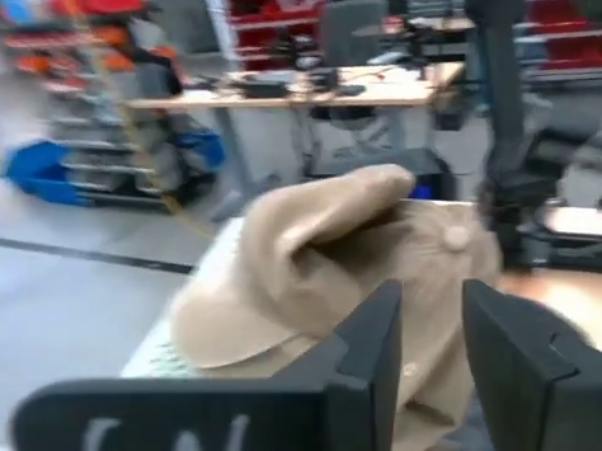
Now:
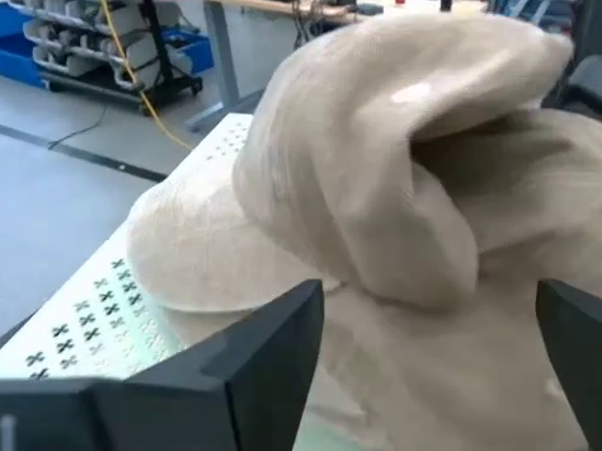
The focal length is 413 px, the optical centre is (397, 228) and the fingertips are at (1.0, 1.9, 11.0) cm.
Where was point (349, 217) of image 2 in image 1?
[277, 295]
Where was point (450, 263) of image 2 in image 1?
[333, 311]
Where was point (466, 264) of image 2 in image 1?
[346, 310]
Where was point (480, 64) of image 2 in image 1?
[329, 208]
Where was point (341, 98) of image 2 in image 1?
[263, 235]
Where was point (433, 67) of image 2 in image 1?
[308, 213]
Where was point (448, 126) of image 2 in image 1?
[327, 237]
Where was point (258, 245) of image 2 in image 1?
[246, 317]
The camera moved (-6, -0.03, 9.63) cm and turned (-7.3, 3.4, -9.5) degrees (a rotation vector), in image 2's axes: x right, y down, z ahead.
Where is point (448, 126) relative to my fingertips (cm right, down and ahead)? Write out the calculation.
Same point in image 1: (327, 237)
Lens distortion: small
With the camera's turn undone = (327, 237) rotated by (7.3, -3.4, 9.5) degrees = (305, 170)
Shift in x = 305 - 448 = -143 px
Pixels from centre = 305 - 397 = -92 px
Depth = (focal length * move right - pixels from centre * move ahead) / shift = (413 * (-6) - (-92) * 9.63) / (-143) = (-2478 - (-885.96)) / (-143) = -1592.04 / (-143) = 11.1 cm
Right of the camera = (x - centre x) * depth / focal length = (448 - 397) * 11.1 / 413 = 1.4 cm
Down from the camera = (y - centre y) * depth / focal length = (126 - 228) * 11.1 / 413 = -2.7 cm
Offset = (right, down, depth) - fingertips = (1.4, -2.7, 11.1) - (1.0, 1.9, 11.0) = (0.4, -4.6, 0.1) cm
Would closing now pinch that exact spot? no
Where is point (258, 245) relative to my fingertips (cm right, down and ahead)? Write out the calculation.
Same point in image 1: (246, 317)
Lens distortion: small
With the camera's turn undone = (246, 317) rotated by (7.3, -3.4, 9.5) degrees = (212, 237)
Shift in x = 212 - 258 = -46 px
Pixels from centre = 212 - 397 = -185 px
Depth = (focal length * move right - pixels from centre * move ahead) / shift = (413 * (-6) - (-185) * 9.63) / (-46) = (-2478 - (-1781.55)) / (-46) = -696.45 / (-46) = 15.1 cm
Right of the camera = (x - centre x) * depth / focal length = (258 - 397) * 15.1 / 413 = -5.1 cm
Down from the camera = (y - centre y) * depth / focal length = (245 - 228) * 15.1 / 413 = 0.6 cm
Offset = (right, down, depth) - fingertips = (-5.1, 0.6, 15.1) - (1.0, 1.9, 11.0) = (-6.1, -1.3, 4.1) cm
Would closing now pinch that exact spot? no
